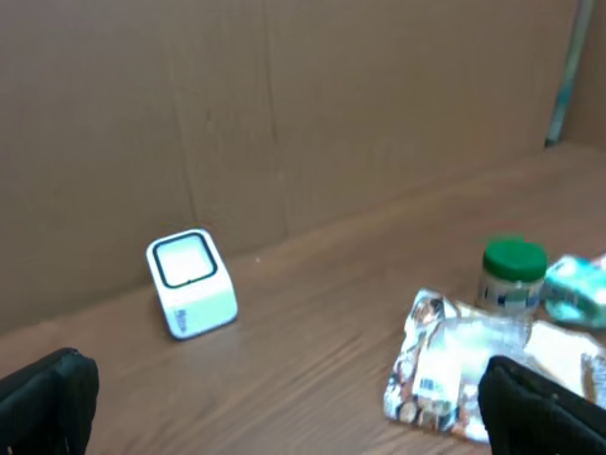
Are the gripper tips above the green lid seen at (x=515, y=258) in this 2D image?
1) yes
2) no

2)

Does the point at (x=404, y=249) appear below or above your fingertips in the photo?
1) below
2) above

2)

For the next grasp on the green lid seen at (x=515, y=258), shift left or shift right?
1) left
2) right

2)

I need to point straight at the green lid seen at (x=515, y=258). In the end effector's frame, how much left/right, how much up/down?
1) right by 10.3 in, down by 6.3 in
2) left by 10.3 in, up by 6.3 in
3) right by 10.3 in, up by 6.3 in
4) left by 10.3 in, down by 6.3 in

1)

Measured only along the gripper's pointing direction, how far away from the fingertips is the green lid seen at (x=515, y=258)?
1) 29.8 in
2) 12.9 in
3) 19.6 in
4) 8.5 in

2)

